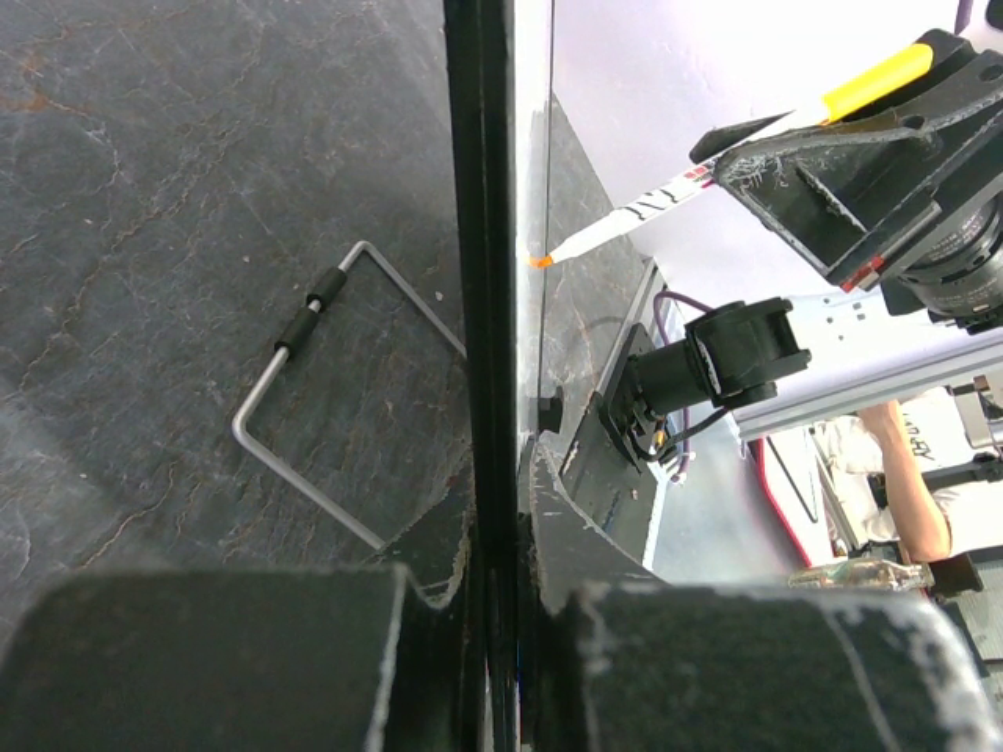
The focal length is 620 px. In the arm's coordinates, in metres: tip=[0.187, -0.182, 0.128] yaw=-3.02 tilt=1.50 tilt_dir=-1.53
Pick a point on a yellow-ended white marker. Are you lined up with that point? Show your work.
Yellow-ended white marker: at (914, 61)
Going straight down, the gripper lands at: (225, 563)
Offset right in the image ≈ 0.096 m
Offset up in the image ≈ 0.167 m
Image right, in the arm's axes = (cos(yaw), sin(yaw)) = (cos(-3.02), sin(-3.02)) = (-0.993, -0.121)
Image up, in the arm's axes = (-sin(yaw), cos(yaw)) = (0.121, -0.993)
Move = offset right * image right + offset up * image up = 0.096 * (-0.993, -0.121) + 0.167 * (0.121, -0.993) = (-0.075, -0.177) m
Target = tip + move = (0.187, -0.182) + (-0.075, -0.177) = (0.112, -0.359) m
Distance to move = sqrt((-0.075)^2 + (-0.177)^2) = 0.192 m
Lined up (within 0.02 m)? 0.192 >= 0.02, so no
